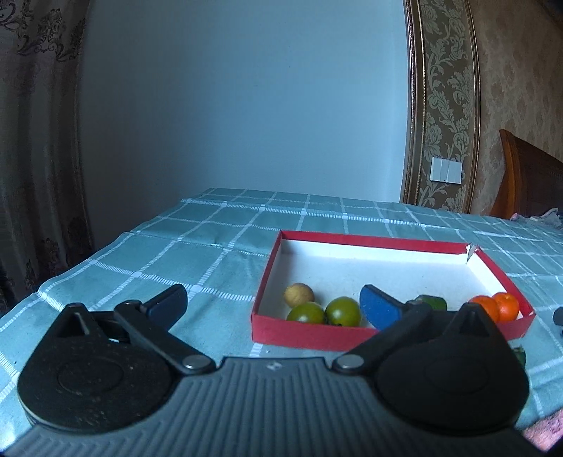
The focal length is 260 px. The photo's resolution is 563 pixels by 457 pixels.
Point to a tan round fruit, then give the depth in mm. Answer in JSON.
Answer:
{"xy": [298, 294], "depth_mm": 248}

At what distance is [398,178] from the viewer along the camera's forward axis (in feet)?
2.89

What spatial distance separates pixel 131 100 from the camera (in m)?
0.77

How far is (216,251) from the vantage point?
14.83 inches

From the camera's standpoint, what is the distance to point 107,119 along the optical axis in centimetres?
77.5

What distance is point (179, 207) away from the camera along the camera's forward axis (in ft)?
1.88

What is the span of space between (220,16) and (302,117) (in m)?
0.49

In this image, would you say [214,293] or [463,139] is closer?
[214,293]

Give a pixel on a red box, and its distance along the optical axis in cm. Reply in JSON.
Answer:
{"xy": [373, 241], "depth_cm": 36.2}

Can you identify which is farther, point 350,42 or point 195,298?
point 350,42

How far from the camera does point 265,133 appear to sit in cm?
85.5

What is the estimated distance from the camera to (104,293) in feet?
0.84

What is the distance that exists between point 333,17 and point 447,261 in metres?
0.89

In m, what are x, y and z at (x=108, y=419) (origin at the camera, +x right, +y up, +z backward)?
(-0.033, -0.040, -0.033)

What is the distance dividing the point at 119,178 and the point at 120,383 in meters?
1.00

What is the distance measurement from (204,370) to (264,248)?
13.35 inches

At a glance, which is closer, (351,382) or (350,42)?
(351,382)

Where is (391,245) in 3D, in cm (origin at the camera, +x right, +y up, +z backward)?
(17.2, -3.2, -35.8)

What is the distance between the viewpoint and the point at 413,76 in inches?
28.62
